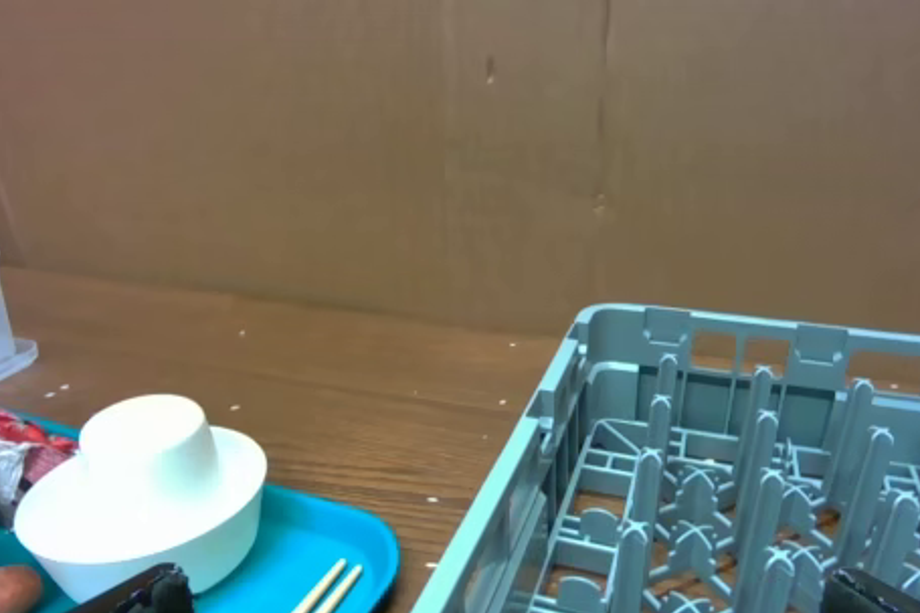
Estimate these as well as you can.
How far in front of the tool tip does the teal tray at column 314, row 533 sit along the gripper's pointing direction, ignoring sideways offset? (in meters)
0.236
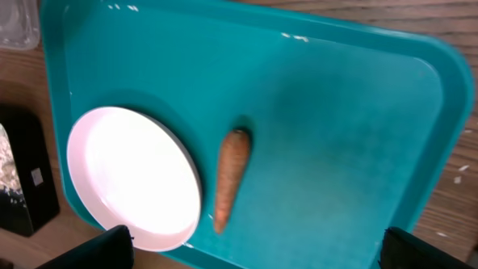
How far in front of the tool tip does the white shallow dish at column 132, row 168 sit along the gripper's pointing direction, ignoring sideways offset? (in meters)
0.208
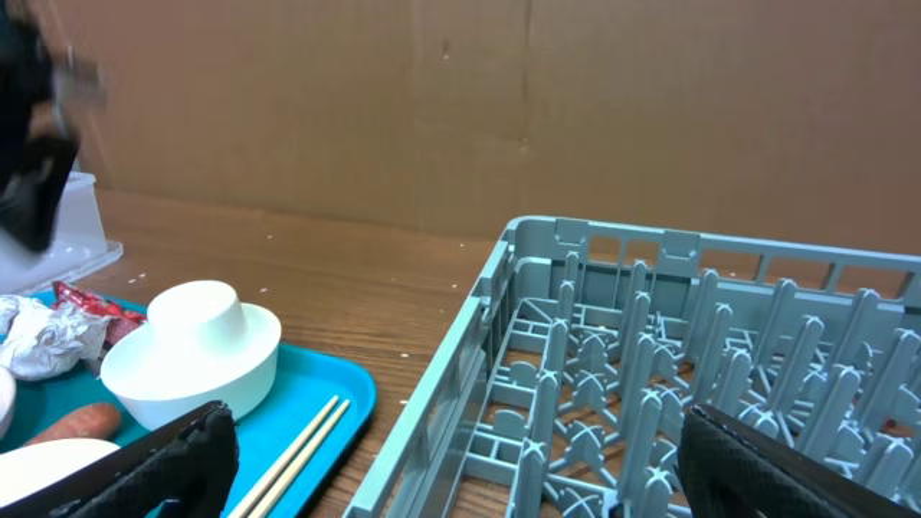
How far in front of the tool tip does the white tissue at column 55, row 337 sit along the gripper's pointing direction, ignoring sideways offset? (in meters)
0.234
